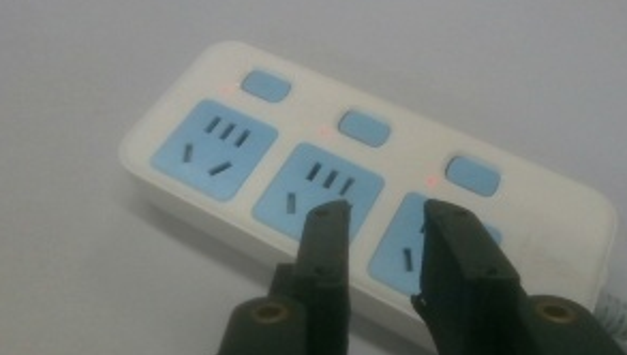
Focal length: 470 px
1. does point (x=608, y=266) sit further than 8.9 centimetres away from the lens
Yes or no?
Yes
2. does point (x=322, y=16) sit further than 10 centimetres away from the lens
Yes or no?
Yes
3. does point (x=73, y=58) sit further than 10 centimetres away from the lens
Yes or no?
Yes
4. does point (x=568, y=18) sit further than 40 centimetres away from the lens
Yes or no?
No
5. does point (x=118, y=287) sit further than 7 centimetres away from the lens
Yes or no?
Yes
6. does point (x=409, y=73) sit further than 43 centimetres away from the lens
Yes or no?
No
